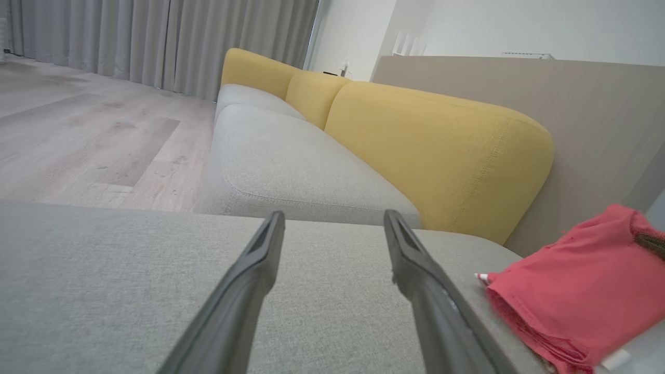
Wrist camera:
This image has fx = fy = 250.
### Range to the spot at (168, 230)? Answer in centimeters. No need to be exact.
27 centimeters

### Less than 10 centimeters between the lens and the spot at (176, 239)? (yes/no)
no

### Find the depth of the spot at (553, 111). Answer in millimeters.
774 millimeters

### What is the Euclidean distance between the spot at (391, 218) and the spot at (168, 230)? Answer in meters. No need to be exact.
0.27 meters

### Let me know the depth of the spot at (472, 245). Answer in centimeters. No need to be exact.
53 centimeters

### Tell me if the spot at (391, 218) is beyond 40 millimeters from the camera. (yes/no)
yes

